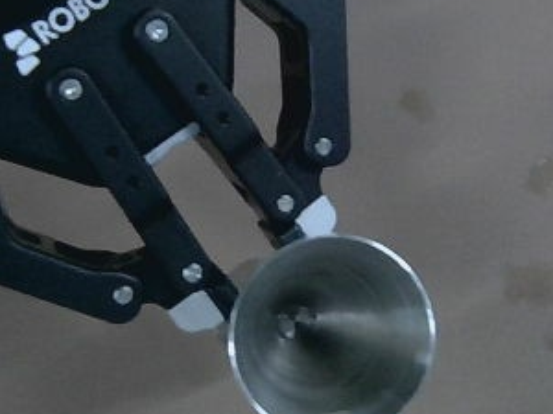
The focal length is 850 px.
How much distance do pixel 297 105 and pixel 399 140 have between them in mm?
179

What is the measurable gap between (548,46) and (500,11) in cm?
3.0

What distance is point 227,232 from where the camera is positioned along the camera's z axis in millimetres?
384

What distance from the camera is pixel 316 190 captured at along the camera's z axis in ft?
0.73

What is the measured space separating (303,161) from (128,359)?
0.18 meters

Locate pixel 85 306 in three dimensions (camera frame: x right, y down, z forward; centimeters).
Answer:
(-4.5, 2.4, 20.6)

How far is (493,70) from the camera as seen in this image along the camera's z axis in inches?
15.98

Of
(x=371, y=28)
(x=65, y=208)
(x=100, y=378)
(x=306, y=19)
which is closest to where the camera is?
(x=306, y=19)

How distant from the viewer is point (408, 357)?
187 millimetres

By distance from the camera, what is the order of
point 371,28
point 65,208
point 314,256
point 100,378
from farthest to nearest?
point 371,28 → point 65,208 → point 100,378 → point 314,256

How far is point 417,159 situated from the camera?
15.39 inches

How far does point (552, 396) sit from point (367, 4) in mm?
208

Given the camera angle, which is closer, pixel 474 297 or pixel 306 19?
pixel 306 19

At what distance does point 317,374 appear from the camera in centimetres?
20.6

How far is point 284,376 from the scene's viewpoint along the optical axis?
0.664ft

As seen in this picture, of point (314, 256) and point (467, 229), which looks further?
point (467, 229)

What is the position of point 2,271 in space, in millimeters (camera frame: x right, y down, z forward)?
(-63, 15, 200)

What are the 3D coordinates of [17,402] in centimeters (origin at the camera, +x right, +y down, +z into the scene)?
(-10.8, 8.2, 36.0)

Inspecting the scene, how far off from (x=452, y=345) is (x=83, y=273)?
198 millimetres

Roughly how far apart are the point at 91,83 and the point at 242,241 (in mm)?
190

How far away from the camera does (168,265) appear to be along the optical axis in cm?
21.0

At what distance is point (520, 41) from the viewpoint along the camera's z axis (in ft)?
1.35

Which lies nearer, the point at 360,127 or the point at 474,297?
the point at 474,297
